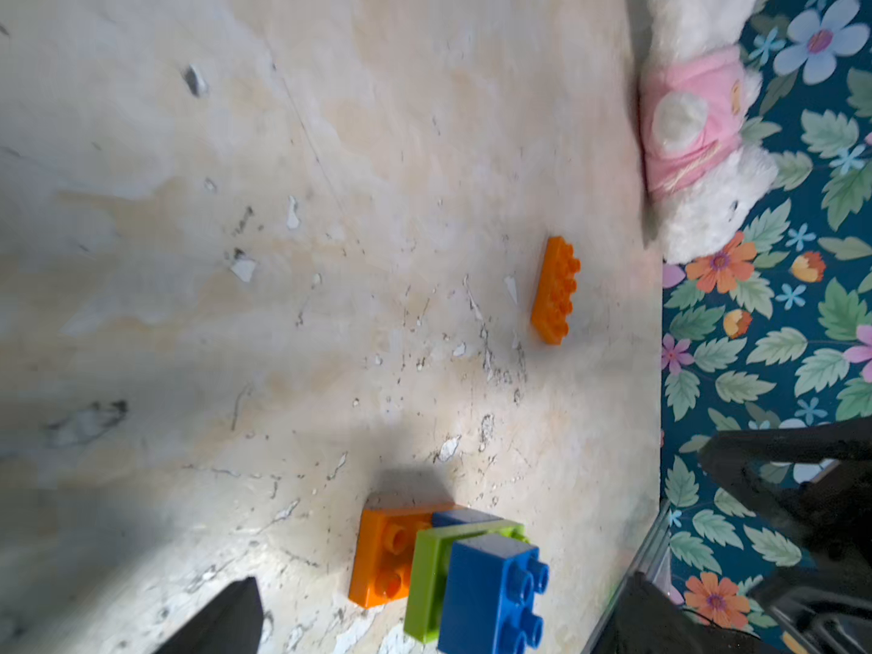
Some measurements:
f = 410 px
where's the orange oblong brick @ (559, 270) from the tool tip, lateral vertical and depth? 7.6 cm right; 1.9 cm up; 21.1 cm forward.
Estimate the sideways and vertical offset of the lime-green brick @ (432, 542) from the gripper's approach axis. 0.5 cm left; 2.4 cm down.
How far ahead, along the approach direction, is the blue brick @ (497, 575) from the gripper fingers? About 2.2 cm.
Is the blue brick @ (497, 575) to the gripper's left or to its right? Right.
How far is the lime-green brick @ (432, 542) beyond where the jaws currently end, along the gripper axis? About 3.7 cm.
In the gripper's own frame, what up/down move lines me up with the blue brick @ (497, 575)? 2.1 cm down.
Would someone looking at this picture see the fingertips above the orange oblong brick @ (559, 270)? No.
